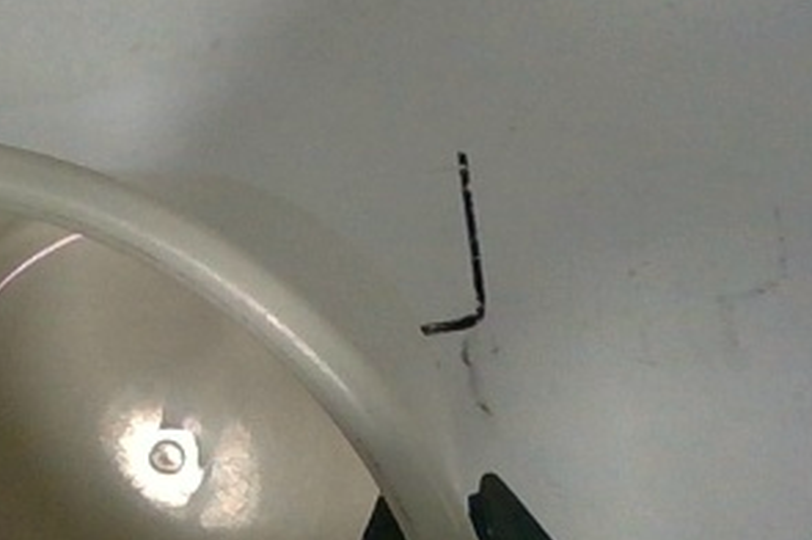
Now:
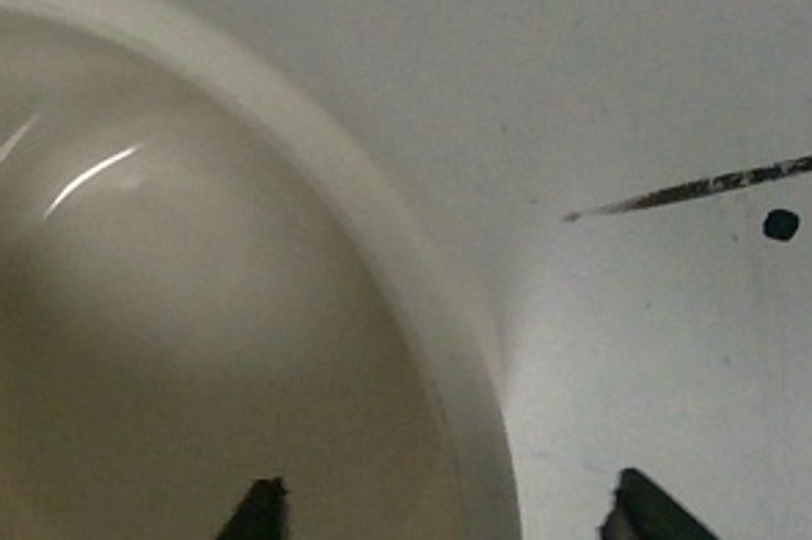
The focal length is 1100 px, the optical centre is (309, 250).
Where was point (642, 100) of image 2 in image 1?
[343, 272]
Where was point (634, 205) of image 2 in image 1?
hidden
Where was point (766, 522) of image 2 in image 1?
out of view
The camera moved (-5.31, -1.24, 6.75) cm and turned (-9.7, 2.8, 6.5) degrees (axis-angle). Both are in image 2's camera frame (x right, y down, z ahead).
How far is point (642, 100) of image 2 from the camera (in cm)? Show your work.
Same point in image 1: (343, 272)
Lens distortion: small
With the camera's turn undone = (343, 272) rotated by (9.7, -2.8, -6.5) degrees = (281, 84)
Shift in x = 281 − 642 = -361 px
Pixels from centre = 281 − 309 = -28 px
Depth = (focal length × move right − pixels from centre × move ahead) ÷ shift = (1100 × (-5.31) − (-28) × 6.75) ÷ (-361) = (-5841 − (-189)) ÷ (-361) = -5652 ÷ (-361) = 15.7 cm
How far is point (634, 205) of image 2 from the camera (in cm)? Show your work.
Same point in image 1: hidden, so can't triangulate
Depth ≈ 15.6 cm
